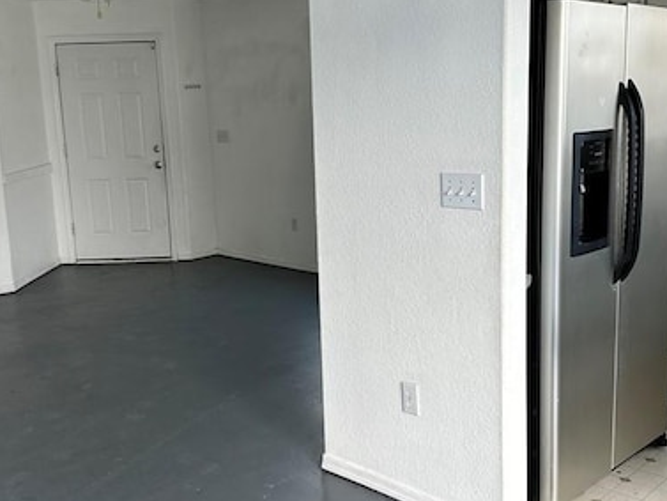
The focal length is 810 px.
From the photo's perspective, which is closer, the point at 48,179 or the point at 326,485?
the point at 326,485

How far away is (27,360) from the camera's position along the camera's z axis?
15.2 ft

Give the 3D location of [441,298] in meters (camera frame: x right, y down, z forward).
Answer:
(0.35, 0.16, 2.65)

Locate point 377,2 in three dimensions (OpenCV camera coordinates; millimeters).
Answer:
(144, -805, 2626)

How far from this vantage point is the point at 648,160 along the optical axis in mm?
2888

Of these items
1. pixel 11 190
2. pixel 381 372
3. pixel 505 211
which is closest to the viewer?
pixel 505 211

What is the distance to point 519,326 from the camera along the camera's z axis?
253 cm

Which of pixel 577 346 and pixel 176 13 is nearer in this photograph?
pixel 577 346

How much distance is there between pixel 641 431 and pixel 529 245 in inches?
41.2

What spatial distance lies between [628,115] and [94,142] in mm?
5497

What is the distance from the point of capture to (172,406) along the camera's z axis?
12.7 ft

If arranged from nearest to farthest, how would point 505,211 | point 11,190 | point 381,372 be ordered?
point 505,211 → point 381,372 → point 11,190

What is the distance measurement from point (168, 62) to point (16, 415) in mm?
4091

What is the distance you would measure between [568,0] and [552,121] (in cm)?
36

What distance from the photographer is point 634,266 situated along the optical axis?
2897 millimetres

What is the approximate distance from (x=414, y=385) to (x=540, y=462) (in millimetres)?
487

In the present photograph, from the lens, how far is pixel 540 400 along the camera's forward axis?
2684mm

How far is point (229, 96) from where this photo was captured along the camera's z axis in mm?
7208

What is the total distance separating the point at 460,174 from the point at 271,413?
173 centimetres

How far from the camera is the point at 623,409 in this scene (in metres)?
2.99

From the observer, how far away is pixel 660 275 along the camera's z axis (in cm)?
309

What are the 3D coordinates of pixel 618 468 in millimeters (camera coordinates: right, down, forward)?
(1097, 838, 3115)

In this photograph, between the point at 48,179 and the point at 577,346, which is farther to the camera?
the point at 48,179
